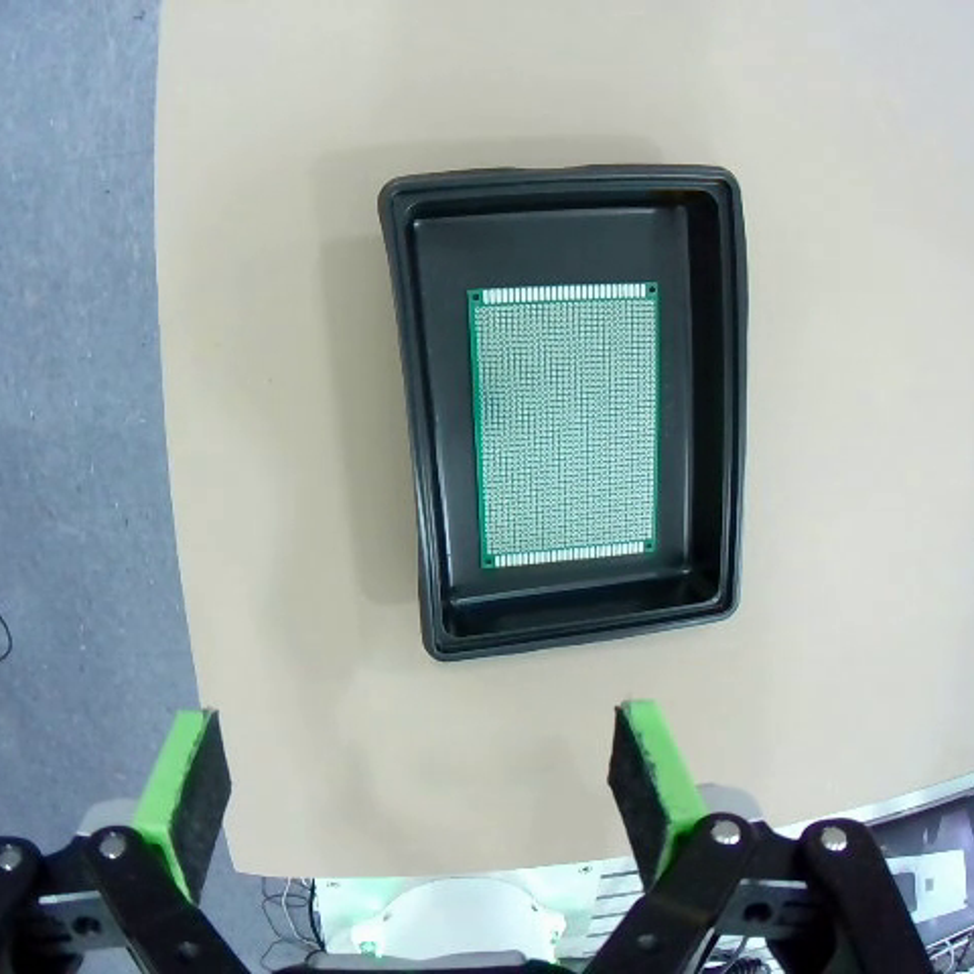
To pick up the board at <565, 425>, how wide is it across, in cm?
Edge to edge, the board at <565, 425> spans 8.0cm.
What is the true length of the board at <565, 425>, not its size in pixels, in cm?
The object referred to as the board at <565, 425> is roughly 11.9cm long.
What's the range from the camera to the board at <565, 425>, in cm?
The depth of the board at <565, 425> is 30.0cm.
